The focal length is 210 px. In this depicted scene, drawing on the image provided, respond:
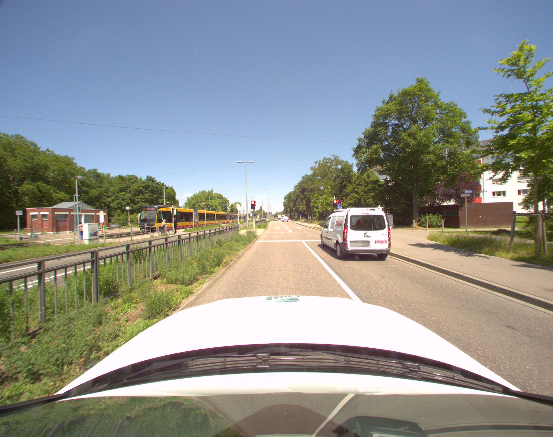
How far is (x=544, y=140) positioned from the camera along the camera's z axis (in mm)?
5663

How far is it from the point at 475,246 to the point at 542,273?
3.17 metres

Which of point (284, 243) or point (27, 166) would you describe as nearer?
point (284, 243)

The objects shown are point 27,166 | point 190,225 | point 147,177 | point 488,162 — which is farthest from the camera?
point 147,177

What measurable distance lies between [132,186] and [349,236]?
71566 mm

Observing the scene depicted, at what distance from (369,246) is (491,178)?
5166 mm

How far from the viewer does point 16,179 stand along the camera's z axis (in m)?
46.1

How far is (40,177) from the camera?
53.9 meters

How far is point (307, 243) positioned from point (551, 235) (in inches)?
405

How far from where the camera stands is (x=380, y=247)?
706 centimetres

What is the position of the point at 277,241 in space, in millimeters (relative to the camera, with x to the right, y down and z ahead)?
(-212, 1513, 13274)

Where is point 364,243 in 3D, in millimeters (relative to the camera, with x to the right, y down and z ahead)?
(2853, 900, 7046)

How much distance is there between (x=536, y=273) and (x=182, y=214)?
113ft

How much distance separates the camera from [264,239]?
48.3 ft

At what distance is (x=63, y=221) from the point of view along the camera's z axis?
27.6 metres

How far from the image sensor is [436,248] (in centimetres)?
831

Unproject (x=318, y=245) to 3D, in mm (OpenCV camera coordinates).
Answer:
(2060, 1493, 11087)

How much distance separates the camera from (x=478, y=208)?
1866 centimetres

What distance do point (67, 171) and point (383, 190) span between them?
7492 cm

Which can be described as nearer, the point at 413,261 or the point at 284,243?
the point at 413,261

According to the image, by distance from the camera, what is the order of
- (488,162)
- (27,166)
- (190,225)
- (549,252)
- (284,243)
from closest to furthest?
(549,252), (488,162), (284,243), (190,225), (27,166)

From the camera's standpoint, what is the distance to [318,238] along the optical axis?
15001 mm
